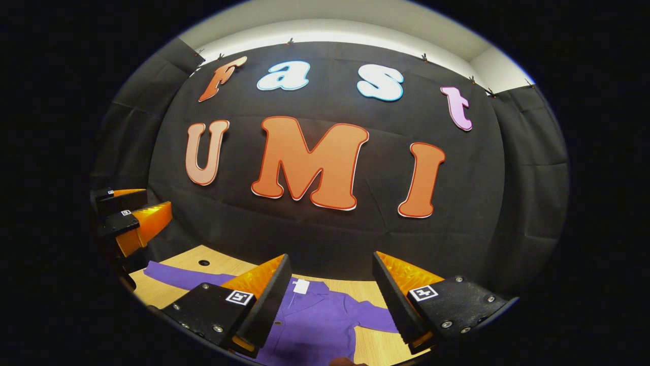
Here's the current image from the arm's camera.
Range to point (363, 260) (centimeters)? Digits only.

58.8

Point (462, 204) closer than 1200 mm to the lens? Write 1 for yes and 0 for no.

1

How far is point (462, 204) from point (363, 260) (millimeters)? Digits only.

525

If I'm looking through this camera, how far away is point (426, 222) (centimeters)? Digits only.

54.7

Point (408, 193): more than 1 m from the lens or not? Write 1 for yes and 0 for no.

0

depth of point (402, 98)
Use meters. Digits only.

0.482

